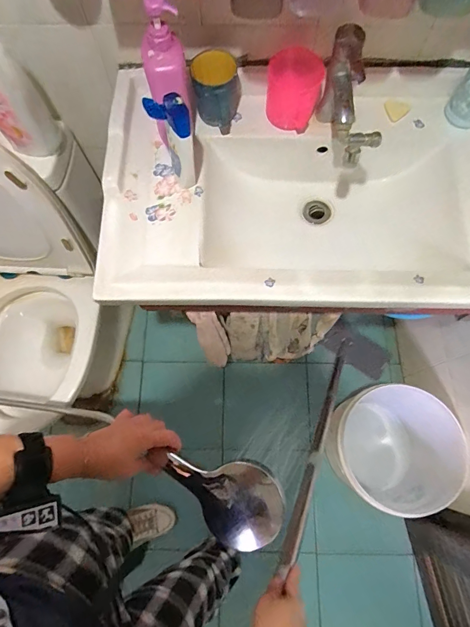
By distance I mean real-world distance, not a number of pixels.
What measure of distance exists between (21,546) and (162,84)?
26.77 inches

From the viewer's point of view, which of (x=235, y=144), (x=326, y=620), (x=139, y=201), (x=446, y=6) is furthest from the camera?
(x=326, y=620)

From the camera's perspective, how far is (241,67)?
27.72 inches

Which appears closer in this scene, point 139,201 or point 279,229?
point 139,201

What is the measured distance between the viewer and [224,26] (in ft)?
2.026

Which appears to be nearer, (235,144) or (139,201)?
(139,201)

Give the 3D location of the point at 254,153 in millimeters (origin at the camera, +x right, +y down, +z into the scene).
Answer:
(39, -324, 755)

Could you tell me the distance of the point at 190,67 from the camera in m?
0.652

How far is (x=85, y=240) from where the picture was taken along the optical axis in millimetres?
870

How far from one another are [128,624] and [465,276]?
75.3 cm

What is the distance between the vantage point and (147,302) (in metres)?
0.599

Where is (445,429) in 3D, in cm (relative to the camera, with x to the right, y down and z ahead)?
(57.0, 31.4, 100.8)

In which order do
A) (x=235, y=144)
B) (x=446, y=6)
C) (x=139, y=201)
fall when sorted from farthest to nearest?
(x=235, y=144)
(x=139, y=201)
(x=446, y=6)

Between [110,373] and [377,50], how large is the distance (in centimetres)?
107.0

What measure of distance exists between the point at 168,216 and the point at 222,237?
170 mm

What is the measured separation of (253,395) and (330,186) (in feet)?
2.400

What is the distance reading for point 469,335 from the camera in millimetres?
941

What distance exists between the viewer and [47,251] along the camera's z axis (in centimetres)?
90.4

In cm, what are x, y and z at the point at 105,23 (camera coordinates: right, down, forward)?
(-22.2, -49.7, 63.8)

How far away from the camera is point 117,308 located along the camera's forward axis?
3.757 feet

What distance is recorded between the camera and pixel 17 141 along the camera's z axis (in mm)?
727

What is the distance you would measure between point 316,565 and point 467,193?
1.102 m

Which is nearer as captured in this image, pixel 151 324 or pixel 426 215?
pixel 426 215
